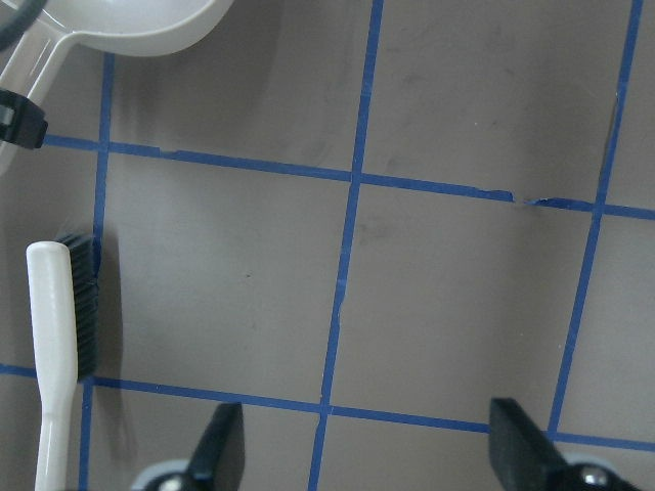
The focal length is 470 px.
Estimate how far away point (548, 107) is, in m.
0.442
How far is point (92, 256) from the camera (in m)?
0.463
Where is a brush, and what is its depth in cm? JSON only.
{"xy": [59, 265], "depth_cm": 41.4}
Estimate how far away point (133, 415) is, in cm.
49.0
